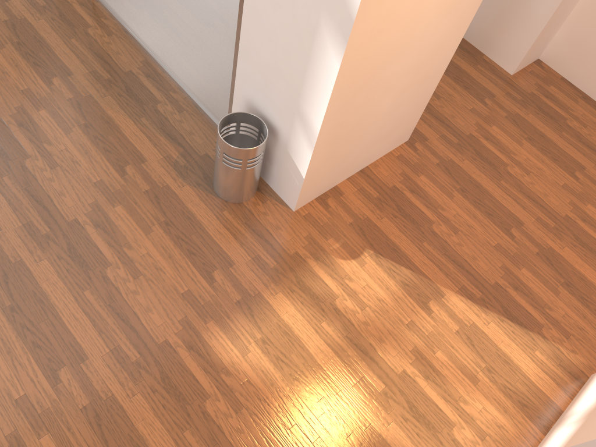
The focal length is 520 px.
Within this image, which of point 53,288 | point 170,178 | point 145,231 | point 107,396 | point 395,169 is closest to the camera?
point 107,396

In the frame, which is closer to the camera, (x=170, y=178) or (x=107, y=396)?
(x=107, y=396)

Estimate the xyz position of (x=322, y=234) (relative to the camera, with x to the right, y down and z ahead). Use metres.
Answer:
(0.13, 0.06, 2.82)

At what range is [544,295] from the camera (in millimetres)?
2875

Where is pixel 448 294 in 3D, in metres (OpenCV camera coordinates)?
(0.81, 0.38, 2.76)

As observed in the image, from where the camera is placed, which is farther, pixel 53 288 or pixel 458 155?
pixel 458 155

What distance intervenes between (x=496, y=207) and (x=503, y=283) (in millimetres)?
534

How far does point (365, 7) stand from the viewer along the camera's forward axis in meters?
1.85

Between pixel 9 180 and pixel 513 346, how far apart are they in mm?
2730

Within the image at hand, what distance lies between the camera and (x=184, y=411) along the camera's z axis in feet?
7.20

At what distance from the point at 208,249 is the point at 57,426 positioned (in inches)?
40.3

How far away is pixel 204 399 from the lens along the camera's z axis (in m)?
2.24

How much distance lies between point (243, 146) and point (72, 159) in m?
0.93

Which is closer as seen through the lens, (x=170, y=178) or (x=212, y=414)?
(x=212, y=414)

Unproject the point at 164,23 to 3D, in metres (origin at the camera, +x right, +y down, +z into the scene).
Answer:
(-0.77, -1.16, 2.99)

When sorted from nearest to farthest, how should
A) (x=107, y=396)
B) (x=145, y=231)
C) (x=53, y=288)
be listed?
(x=107, y=396)
(x=53, y=288)
(x=145, y=231)

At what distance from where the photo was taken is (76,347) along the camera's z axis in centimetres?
226

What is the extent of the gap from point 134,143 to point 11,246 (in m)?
0.85

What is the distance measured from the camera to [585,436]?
2.07 m

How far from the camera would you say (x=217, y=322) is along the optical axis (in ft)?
8.01

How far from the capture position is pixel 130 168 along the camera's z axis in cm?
283

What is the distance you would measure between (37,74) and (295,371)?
7.56 ft

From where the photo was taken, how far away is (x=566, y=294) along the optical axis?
291cm
